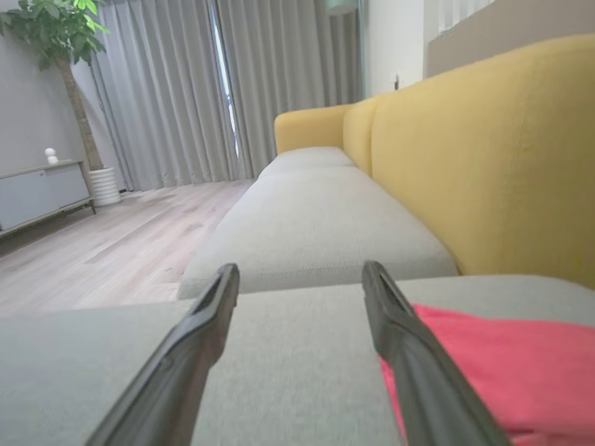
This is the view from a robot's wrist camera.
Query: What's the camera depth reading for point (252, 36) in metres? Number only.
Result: 3.26
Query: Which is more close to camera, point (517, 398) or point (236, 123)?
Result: point (517, 398)
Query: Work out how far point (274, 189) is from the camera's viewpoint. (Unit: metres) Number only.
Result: 1.11
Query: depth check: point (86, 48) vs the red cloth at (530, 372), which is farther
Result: point (86, 48)
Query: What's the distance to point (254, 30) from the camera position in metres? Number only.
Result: 3.25
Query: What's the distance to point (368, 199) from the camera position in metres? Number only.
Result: 0.88
